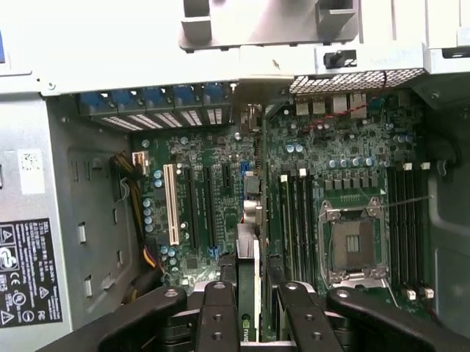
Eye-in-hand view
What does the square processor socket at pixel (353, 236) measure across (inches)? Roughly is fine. 2 inches
